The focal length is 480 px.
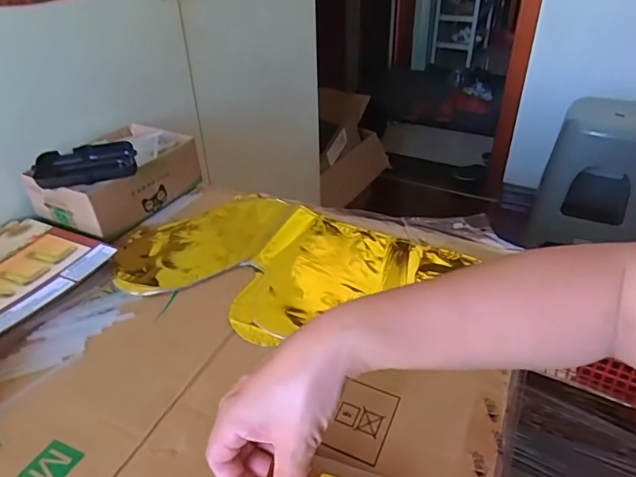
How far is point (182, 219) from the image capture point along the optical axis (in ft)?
2.05

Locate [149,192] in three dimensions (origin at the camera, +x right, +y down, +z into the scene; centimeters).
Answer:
(-21.7, -6.0, 62.3)

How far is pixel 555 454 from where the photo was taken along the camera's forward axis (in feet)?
1.94

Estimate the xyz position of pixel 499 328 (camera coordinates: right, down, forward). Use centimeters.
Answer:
(11.2, 5.6, 29.8)

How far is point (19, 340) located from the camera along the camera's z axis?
0.46 metres

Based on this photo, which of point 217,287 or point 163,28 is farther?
point 163,28

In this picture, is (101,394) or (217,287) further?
(217,287)

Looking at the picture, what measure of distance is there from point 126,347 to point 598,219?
1977mm

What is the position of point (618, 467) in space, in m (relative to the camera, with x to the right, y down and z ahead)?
(0.364, 0.278, 0.586)

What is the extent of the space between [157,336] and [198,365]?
0.06 m

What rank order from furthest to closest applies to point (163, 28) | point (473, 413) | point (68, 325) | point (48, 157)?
point (163, 28)
point (48, 157)
point (68, 325)
point (473, 413)

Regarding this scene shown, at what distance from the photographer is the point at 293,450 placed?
0.953 feet

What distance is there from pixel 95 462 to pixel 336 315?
0.710ft

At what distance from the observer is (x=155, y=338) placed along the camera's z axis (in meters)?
0.46

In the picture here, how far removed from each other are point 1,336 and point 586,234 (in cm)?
204.4

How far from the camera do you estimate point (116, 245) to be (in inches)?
23.08

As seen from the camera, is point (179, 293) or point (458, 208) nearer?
point (179, 293)

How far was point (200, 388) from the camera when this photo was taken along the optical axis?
1.333 ft

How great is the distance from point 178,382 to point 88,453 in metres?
0.08

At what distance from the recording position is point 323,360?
289mm

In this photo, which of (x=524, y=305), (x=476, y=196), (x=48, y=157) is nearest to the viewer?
(x=524, y=305)

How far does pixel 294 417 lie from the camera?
0.947 ft

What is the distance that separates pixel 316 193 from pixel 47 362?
111.7 cm
